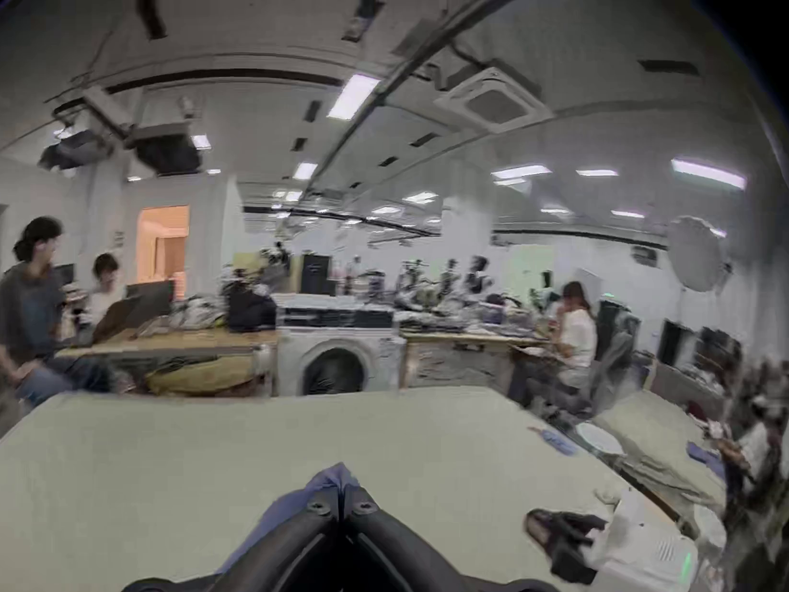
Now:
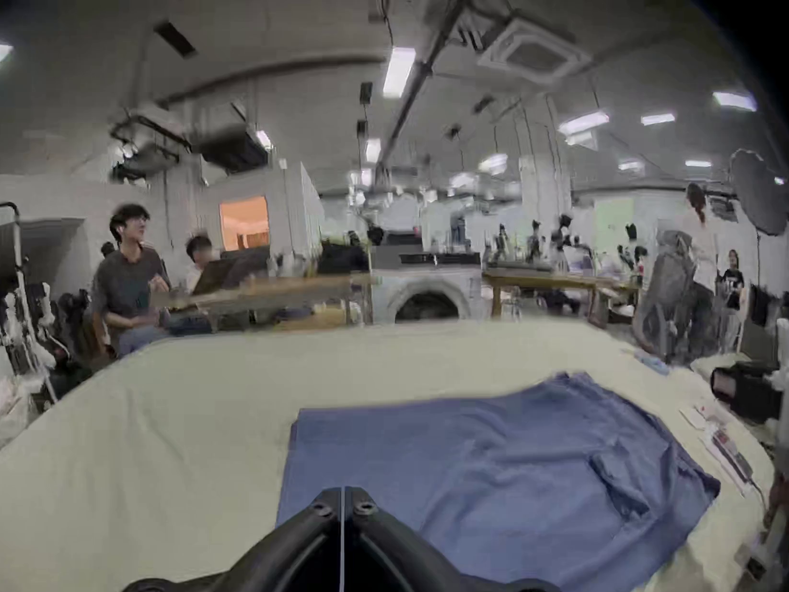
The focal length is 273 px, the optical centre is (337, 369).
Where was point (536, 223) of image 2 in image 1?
[453, 262]
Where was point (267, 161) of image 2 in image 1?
[198, 167]
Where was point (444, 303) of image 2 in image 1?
[350, 358]
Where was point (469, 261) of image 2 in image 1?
[384, 320]
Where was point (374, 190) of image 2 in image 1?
[297, 208]
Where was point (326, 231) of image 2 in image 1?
[242, 248]
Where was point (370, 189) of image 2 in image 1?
[294, 207]
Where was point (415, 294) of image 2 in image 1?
[324, 351]
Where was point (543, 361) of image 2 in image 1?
[450, 456]
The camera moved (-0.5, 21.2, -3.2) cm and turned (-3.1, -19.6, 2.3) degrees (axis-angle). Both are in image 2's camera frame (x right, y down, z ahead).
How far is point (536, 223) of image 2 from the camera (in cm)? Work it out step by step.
In image 1: (453, 262)
Lens distortion: too large to triangulate
Depth by eye: about 380.6 cm
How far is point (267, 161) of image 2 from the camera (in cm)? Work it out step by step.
In image 1: (198, 167)
Lens distortion: too large to triangulate
Depth by eye: about 482.9 cm
